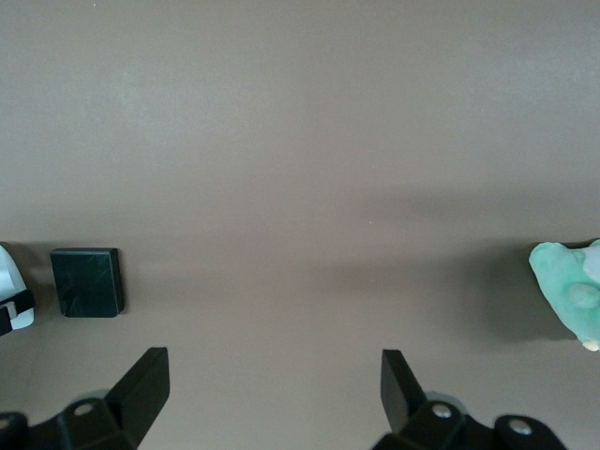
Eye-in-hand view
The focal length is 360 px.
Tell me how wide the phone @ (86, 281) is. Answer in meters.
0.077
What's the camera's distance to the phone @ (86, 281) in meters?
0.426
